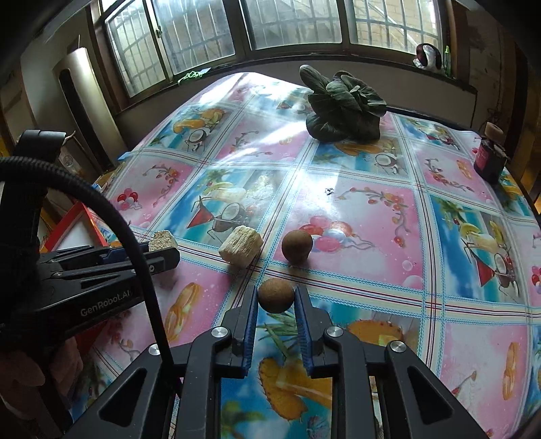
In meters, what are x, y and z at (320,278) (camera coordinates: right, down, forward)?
(0.036, 0.029, 0.153)

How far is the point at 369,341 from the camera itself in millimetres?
117

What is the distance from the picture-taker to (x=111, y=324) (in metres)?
0.151

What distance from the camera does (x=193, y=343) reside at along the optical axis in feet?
0.229

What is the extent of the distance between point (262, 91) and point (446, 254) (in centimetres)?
43.6

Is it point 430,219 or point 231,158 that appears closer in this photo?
point 430,219

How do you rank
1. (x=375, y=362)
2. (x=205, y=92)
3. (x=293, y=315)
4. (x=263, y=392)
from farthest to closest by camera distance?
(x=205, y=92), (x=293, y=315), (x=263, y=392), (x=375, y=362)

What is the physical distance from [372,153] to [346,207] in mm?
125

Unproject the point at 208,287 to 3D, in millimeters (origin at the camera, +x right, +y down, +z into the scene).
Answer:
(-53, 39, 164)

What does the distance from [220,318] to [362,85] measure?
421 mm

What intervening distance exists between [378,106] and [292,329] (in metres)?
0.351

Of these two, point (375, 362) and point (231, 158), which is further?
point (231, 158)

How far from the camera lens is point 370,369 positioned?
0.207 feet

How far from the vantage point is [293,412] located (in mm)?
97

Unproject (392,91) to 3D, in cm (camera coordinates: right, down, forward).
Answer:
(62.0, -77.2, 73.9)

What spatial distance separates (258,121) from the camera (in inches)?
13.00

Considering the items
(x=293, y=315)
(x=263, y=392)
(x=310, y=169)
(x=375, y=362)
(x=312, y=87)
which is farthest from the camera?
(x=312, y=87)

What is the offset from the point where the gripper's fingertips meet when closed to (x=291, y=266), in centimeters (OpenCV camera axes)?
(1.4, -1.6, 3.4)

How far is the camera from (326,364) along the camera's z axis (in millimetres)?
65

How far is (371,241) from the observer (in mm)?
164

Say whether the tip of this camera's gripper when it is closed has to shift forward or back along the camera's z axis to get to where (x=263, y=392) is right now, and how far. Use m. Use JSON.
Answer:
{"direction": "back", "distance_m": 0.021}

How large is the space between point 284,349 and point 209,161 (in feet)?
0.915

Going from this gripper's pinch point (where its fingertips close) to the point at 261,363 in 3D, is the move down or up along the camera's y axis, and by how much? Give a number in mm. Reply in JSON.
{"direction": "down", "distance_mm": 45}

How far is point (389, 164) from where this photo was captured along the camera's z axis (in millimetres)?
229

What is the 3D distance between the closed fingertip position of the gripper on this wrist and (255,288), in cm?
1.8

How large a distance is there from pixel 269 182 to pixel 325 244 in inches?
4.19

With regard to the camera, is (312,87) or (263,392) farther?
(312,87)
